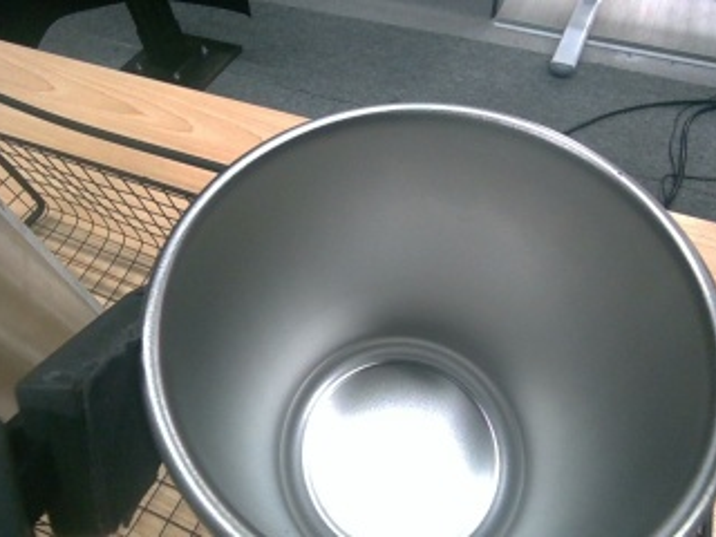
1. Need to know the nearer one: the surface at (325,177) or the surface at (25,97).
The surface at (325,177)
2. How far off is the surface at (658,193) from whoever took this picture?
1104 mm
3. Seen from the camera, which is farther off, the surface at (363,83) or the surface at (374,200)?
The surface at (363,83)
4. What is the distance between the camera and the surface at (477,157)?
87 mm
